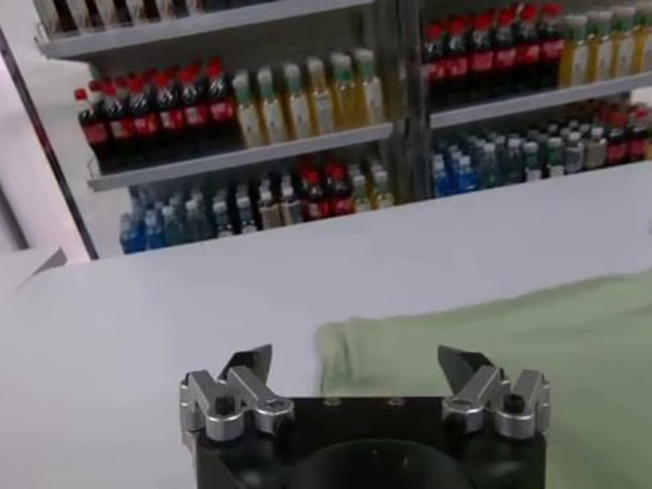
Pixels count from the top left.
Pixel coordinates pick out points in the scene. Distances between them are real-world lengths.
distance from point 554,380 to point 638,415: 4.3cm.
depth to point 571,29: 126.7cm.
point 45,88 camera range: 122.5cm.
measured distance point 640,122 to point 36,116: 174.9cm.
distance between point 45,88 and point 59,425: 124.1cm.
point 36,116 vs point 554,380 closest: Point 554,380.
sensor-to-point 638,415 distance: 22.8cm.
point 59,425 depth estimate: 29.4cm.
